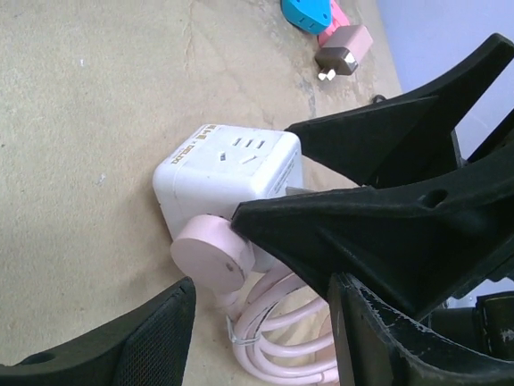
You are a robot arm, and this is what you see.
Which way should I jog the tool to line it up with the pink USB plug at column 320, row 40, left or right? right
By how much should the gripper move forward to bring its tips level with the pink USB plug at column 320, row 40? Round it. approx. 34cm
